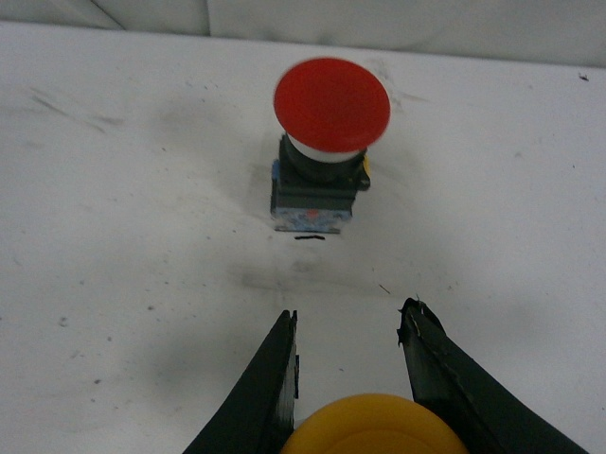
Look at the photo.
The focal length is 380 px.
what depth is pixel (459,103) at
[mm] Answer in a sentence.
Seen from the camera, pixel (459,103) lies at a depth of 232 mm.
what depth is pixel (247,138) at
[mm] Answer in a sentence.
Seen from the camera, pixel (247,138) lies at a depth of 204 mm.
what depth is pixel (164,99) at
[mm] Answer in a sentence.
Seen from the camera, pixel (164,99) lies at a depth of 209 mm.
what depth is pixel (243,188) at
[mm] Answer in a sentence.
Seen from the camera, pixel (243,188) lies at a depth of 191 mm.
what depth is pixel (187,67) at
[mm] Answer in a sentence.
Seen from the camera, pixel (187,67) lies at a depth of 220 mm.
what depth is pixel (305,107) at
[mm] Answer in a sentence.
Seen from the camera, pixel (305,107) lies at a depth of 120 mm.
